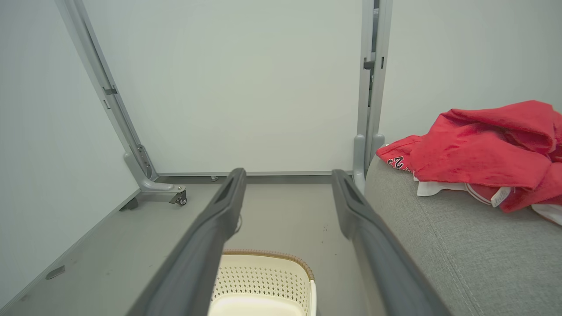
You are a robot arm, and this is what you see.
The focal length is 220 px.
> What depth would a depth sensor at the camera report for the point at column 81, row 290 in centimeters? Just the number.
63.5
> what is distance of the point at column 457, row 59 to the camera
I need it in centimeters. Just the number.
62.7
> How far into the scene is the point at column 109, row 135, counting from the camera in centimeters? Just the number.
81.0
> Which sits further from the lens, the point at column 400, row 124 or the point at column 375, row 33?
point at column 400, row 124
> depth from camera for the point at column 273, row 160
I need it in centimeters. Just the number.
91.3
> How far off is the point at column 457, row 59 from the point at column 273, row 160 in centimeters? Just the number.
70.5
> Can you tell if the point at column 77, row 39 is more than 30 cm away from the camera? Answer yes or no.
yes
